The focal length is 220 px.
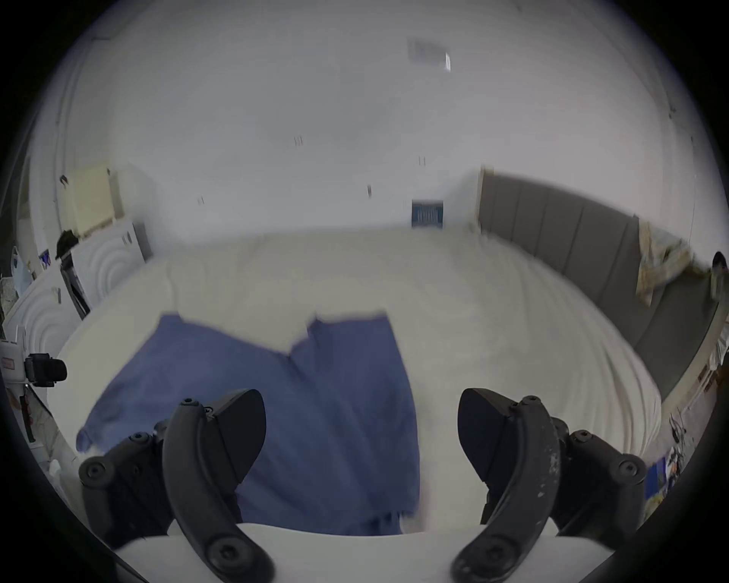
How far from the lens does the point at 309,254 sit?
744 millimetres

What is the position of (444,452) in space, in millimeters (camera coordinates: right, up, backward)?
(105, -211, -220)

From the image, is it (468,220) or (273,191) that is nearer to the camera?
(273,191)

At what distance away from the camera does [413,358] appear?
35.7 centimetres

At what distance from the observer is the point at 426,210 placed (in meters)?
1.078

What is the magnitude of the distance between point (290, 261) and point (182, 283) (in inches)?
17.05

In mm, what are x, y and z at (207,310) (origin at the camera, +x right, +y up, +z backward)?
(-415, -49, -471)

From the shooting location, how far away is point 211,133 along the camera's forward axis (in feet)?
2.455

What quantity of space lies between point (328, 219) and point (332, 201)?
0.335 ft

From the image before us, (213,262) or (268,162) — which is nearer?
(213,262)

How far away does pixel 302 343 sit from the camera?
1.273 ft

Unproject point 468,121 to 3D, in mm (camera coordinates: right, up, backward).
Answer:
(543, 892, -807)

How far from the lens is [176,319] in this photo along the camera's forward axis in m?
0.434

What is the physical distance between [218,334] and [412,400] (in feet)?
1.350

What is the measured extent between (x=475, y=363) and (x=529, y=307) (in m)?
0.237

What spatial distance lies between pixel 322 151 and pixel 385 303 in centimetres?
85.6

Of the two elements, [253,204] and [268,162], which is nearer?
[268,162]

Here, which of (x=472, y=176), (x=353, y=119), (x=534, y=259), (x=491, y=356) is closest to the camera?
(x=491, y=356)

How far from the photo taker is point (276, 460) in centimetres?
21.0

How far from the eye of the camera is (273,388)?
1.005ft

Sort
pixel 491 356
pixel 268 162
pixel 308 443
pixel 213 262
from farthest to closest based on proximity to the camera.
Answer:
pixel 268 162
pixel 213 262
pixel 491 356
pixel 308 443

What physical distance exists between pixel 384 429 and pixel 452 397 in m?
0.116

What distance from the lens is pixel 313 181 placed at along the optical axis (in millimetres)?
969
